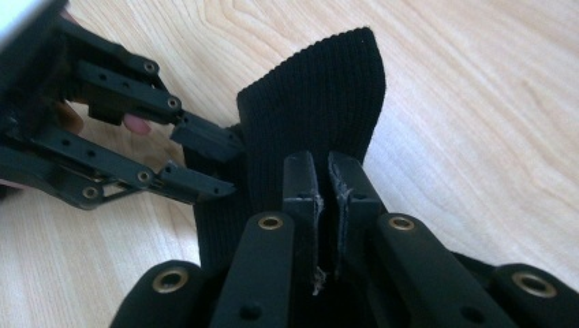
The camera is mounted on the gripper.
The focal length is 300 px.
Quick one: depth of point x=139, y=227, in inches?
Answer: Point x=139, y=227 sits about 7 inches away.
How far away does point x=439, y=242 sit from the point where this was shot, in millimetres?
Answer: The depth is 64 millimetres.
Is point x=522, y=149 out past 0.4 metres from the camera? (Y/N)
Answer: N
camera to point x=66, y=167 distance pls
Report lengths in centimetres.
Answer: Depth: 12 centimetres.
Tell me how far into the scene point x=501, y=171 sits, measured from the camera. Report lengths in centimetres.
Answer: It's 17 centimetres away.
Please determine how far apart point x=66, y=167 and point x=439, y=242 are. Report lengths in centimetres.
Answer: 14 centimetres
